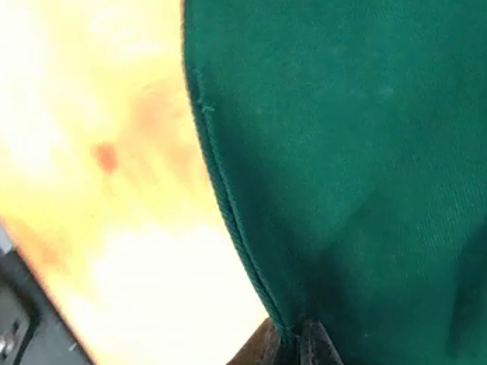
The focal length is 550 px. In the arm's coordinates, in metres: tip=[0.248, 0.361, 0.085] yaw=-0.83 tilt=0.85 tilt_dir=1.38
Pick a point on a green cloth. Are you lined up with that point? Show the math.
Green cloth: pixel (486, 145)
Spot straight below the gripper: (401, 283)
Offset right in the picture ~ 0.037 m
Offset up in the picture ~ 0.051 m
Picture right, in the arm's axes = (cos(yaw), sin(yaw)) = (cos(-0.83), sin(-0.83)) = (0.675, -0.738)
Picture up, in the arm's axes = (-sin(yaw), cos(yaw)) = (0.738, 0.675)
Move = offset right * picture right + offset up * picture up = 0.037 * (0.675, -0.738) + 0.051 * (0.738, 0.675) = (0.063, 0.007) m
Goal = tip + move = (0.248, 0.361) + (0.063, 0.007) = (0.311, 0.368) m
Length of the move = sqrt(0.063**2 + 0.007**2) = 0.063 m
Lined up (within 0.02 m)? 0.063 >= 0.02, so no
